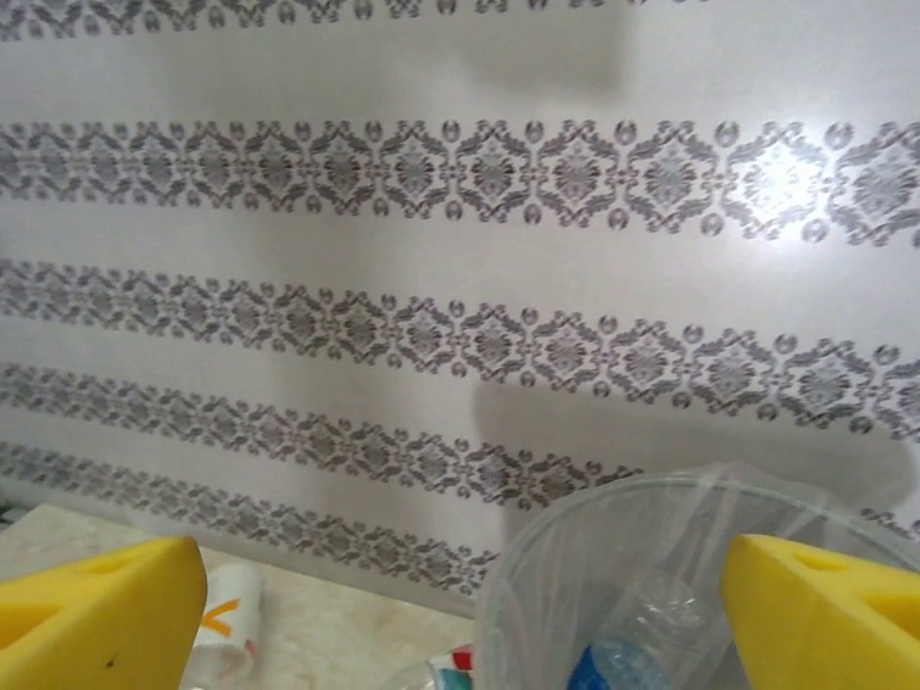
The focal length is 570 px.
Would the gripper have to move left or right to meet the bottle @ (647, 643)?
right
How far is the bottle @ (647, 643) beyond where the jaws currently end, along the gripper axis (cm)? Roughly is fine.
about 21 centimeters
